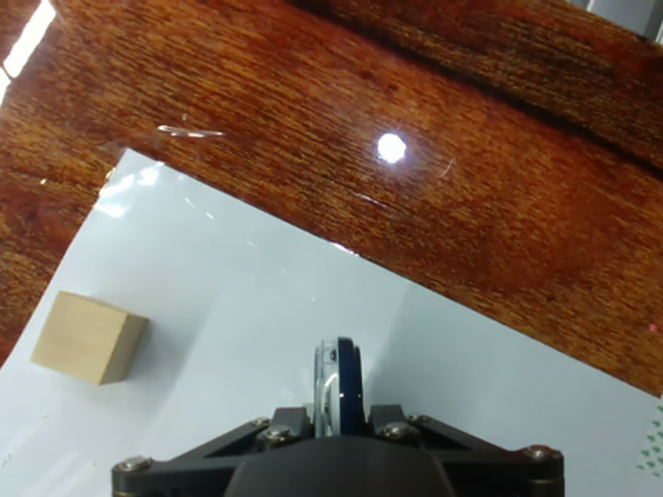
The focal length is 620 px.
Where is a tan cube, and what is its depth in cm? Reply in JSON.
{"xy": [91, 333], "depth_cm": 25.2}
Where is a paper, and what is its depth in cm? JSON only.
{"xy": [245, 289], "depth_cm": 28.6}
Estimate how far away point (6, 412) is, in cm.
27.4
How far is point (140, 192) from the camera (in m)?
0.29
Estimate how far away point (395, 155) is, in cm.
30.0
